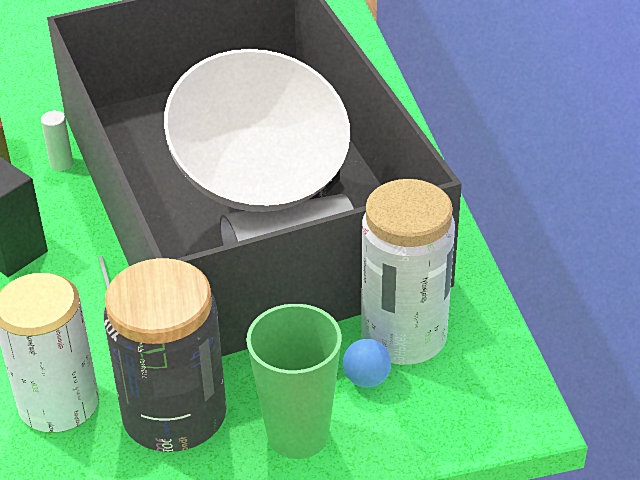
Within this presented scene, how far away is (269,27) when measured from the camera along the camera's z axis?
138.9cm

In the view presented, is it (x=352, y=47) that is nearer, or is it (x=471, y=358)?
(x=471, y=358)

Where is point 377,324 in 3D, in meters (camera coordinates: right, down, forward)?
(0.047, 0.069, 1.083)

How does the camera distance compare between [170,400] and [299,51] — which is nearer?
[170,400]

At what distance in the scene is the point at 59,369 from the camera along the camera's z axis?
1.01m

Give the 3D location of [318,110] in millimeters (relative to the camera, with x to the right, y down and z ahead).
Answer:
(-1, -118, 1203)

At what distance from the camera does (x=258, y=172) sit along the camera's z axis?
1190mm

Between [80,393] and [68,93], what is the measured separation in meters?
0.36

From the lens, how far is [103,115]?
1.36 m

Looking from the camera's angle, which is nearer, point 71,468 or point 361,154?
point 71,468

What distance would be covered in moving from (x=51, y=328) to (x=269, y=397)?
170mm

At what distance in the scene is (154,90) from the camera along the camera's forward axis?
138.5 centimetres

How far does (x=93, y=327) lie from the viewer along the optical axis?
1147 mm

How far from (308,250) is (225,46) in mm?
382

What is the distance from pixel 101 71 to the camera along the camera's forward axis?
134.5 centimetres

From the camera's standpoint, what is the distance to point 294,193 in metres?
1.17

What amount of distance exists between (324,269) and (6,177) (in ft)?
0.97

